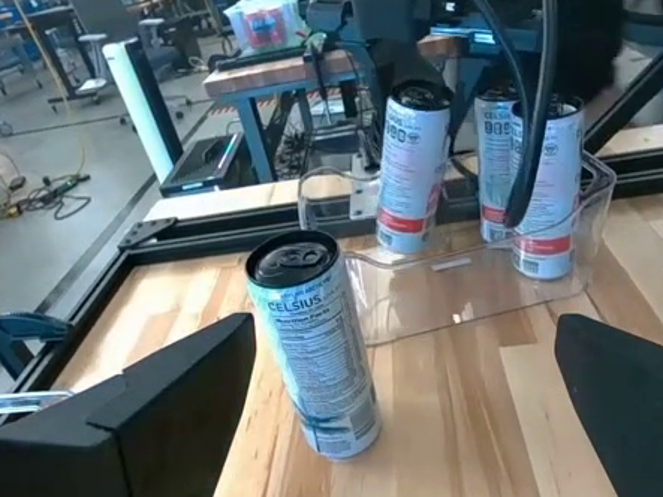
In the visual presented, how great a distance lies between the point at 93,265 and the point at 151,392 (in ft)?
9.073

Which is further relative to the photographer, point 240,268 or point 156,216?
point 156,216

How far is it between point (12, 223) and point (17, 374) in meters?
3.236

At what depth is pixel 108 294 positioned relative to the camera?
1.884 ft

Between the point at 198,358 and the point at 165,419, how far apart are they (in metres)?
0.013

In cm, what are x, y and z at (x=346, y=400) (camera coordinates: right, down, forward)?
(1.0, 9.6, 30.4)

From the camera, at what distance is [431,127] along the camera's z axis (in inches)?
15.08

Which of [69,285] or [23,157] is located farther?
[23,157]

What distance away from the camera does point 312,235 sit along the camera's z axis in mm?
293

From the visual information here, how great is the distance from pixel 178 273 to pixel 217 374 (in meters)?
0.530

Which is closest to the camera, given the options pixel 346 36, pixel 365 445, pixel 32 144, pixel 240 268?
pixel 365 445

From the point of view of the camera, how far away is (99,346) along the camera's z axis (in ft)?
1.658

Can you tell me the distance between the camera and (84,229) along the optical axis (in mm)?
2969

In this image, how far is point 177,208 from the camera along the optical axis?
0.733m

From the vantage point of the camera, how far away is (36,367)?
47.5 centimetres

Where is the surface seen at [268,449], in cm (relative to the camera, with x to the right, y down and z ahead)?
(-4.5, 14.7, 35.7)

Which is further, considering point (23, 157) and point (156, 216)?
point (23, 157)

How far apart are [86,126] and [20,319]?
4.759m

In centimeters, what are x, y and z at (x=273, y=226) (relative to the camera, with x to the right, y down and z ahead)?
(-7.2, -2.7, 61.8)

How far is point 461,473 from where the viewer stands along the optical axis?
1.007 feet

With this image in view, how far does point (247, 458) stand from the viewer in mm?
354

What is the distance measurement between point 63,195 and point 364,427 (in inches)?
145.56

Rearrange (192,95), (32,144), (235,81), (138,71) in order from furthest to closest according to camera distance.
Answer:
(32,144)
(192,95)
(138,71)
(235,81)
